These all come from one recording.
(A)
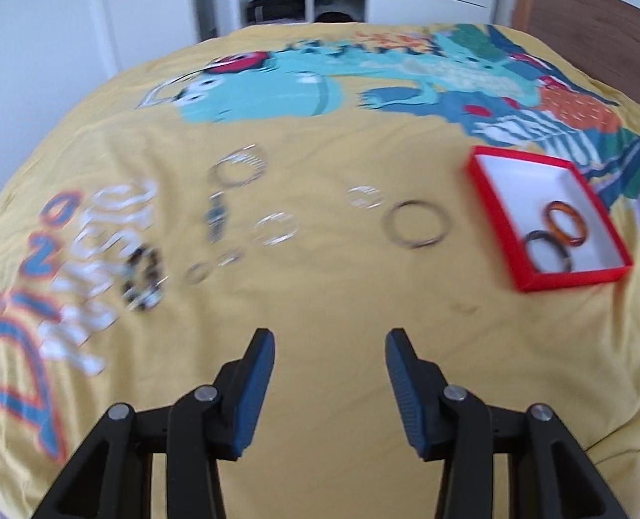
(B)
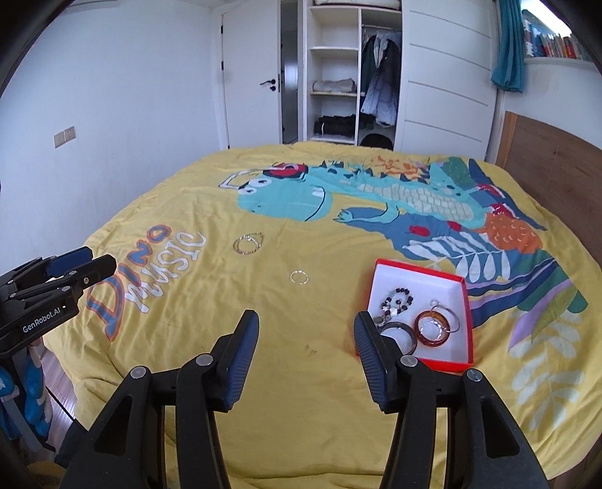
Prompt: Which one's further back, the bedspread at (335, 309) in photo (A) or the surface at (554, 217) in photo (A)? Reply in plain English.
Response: It's the surface at (554, 217) in photo (A).

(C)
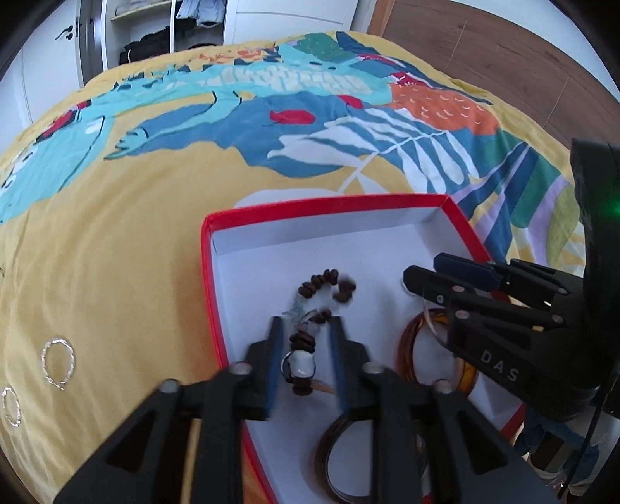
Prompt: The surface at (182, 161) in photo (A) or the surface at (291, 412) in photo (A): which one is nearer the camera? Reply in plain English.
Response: The surface at (291, 412) in photo (A), I think.

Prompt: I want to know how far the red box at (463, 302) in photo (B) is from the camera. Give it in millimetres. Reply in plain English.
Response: The red box at (463, 302) in photo (B) sits about 380 mm away.

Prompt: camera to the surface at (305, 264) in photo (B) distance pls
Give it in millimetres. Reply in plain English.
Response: The camera is 507 mm from the surface at (305, 264) in photo (B).

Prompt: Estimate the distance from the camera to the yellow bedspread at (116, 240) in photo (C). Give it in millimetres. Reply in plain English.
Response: Roughly 143 mm from the viewpoint.

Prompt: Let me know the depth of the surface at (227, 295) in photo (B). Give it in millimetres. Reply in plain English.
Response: Its depth is about 439 mm.

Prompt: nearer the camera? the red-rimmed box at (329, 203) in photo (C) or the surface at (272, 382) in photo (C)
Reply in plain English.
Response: The surface at (272, 382) in photo (C) is closer to the camera.

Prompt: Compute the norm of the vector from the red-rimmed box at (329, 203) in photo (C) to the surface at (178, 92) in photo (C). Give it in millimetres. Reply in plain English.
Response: About 385 mm.

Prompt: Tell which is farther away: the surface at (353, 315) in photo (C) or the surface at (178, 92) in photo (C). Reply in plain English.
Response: I'd go with the surface at (178, 92) in photo (C).

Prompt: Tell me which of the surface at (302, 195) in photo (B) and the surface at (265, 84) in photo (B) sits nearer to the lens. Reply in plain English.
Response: Should be the surface at (302, 195) in photo (B).

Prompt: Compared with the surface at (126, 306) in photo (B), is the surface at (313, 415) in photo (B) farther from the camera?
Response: No.

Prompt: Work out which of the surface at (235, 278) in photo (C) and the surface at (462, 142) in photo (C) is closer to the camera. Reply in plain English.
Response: Closer: the surface at (235, 278) in photo (C)

